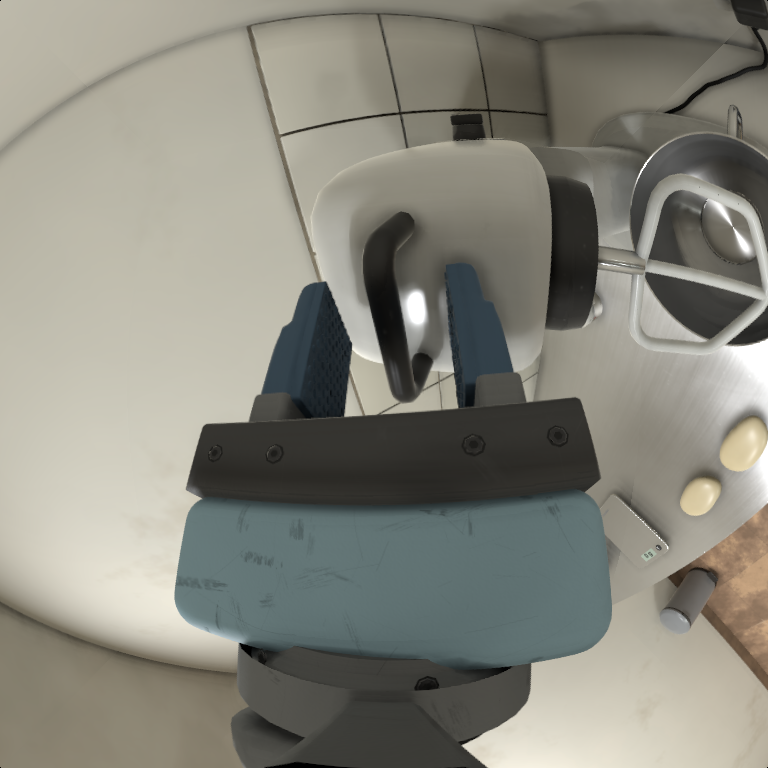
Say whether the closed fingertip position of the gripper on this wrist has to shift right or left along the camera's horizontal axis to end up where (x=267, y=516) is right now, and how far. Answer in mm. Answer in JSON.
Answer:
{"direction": "left", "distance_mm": 28}

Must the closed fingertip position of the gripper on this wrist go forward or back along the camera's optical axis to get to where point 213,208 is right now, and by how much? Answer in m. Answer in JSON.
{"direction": "forward", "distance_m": 0.150}

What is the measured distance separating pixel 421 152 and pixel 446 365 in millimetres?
108

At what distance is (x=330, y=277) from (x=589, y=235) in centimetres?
12.3

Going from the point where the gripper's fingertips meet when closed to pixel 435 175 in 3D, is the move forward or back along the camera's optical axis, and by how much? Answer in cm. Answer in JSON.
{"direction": "back", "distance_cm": 1.8}

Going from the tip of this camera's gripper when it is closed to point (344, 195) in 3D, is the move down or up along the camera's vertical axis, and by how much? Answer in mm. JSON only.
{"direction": "up", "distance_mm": 52}

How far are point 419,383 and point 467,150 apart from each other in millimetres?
111

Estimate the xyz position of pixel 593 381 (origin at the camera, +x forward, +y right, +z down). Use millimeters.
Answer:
(602, 448, -5)

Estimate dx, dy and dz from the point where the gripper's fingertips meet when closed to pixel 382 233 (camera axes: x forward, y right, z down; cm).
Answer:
(-2.9, -0.4, -1.9)

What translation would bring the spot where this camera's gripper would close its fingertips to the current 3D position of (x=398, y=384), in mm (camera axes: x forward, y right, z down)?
(2, 2, 30)

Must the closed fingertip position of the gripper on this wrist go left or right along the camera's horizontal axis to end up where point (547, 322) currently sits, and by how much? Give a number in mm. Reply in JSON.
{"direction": "right", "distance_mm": 80}

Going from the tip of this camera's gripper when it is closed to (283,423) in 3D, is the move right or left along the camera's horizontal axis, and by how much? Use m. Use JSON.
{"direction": "left", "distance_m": 0.027}

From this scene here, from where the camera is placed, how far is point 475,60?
28.0 centimetres

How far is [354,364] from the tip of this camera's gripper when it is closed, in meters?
0.35

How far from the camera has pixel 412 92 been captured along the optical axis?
286mm

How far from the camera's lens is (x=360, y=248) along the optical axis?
0.426 feet

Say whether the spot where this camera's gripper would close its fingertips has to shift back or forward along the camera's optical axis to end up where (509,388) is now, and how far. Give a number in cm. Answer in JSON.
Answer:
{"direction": "back", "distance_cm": 5.4}

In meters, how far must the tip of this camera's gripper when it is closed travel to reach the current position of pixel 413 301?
0.01

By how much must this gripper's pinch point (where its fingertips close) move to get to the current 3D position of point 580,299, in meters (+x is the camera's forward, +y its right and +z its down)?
(0.003, 0.088, -0.009)

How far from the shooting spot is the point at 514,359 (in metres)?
0.14
